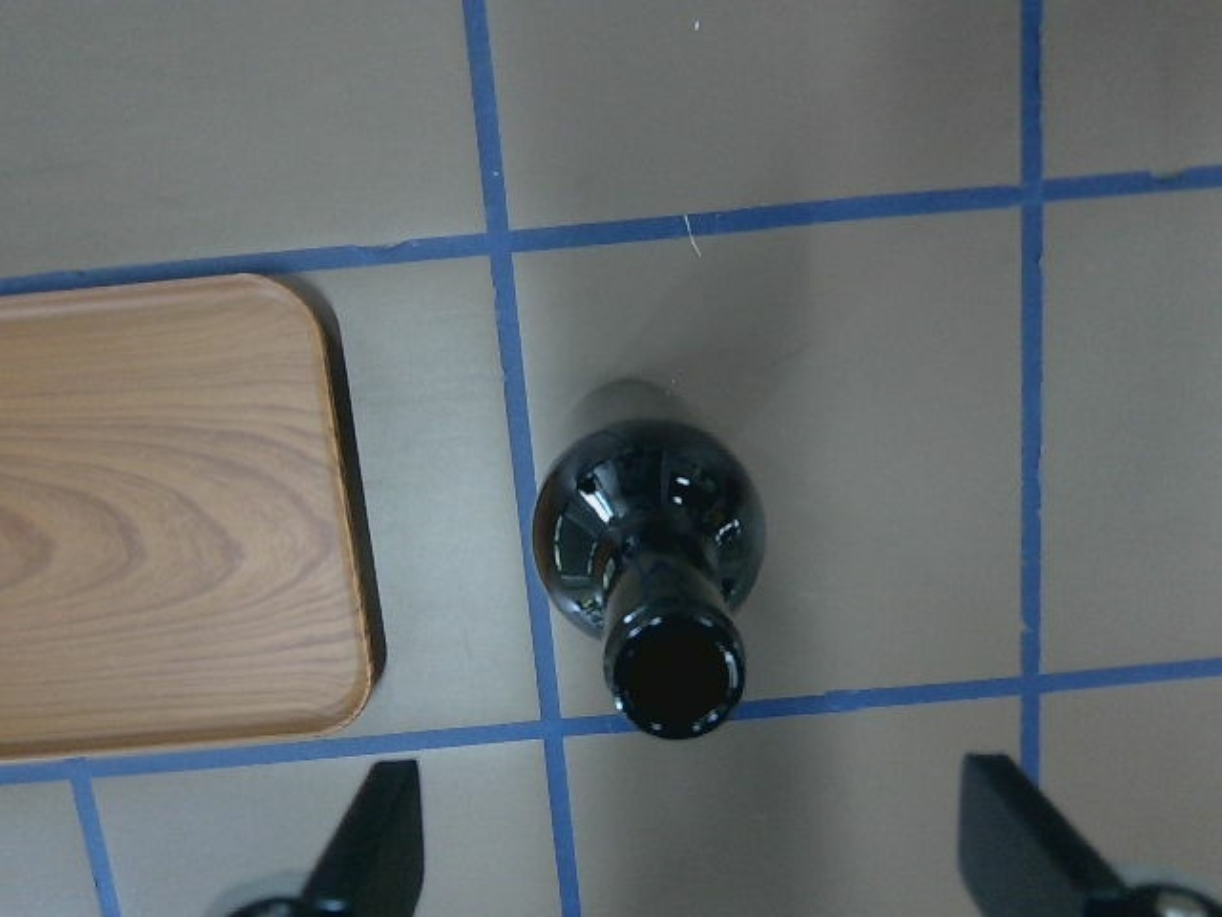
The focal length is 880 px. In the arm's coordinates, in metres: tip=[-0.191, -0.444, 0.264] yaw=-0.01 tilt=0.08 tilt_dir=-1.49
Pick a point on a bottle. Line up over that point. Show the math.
Bottle: at (646, 511)
Where the gripper would land: (677, 734)
Gap right in the picture ≈ -0.003 m
Gap up in the picture ≈ 0.027 m
Picture right, in the arm's axes = (cos(yaw), sin(yaw)) = (cos(-0.01), sin(-0.01)) = (1.000, -0.010)
Picture up, in the arm's axes = (-sin(yaw), cos(yaw)) = (0.010, 1.000)
Move = gap right * picture right + gap up * picture up = -0.003 * (1.000, -0.010) + 0.027 * (0.010, 1.000) = (-0.003, 0.027) m
Target = tip + move = (-0.191, -0.444) + (-0.003, 0.027) = (-0.194, -0.417) m
Length of the move = sqrt((-0.003)^2 + 0.027^2) = 0.027 m
Lined up already (within 0.02 m)? 0.027 >= 0.02, so no
